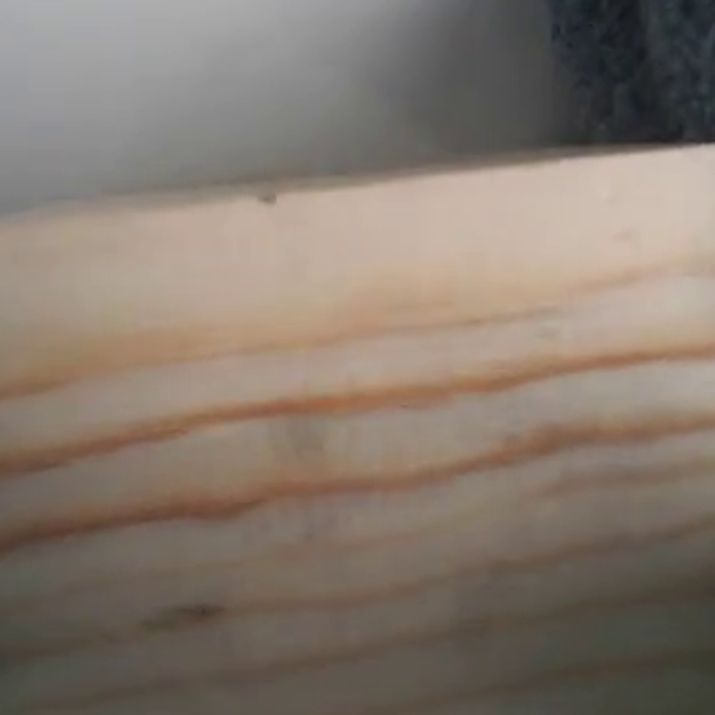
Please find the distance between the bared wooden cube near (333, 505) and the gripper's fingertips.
2.3 cm
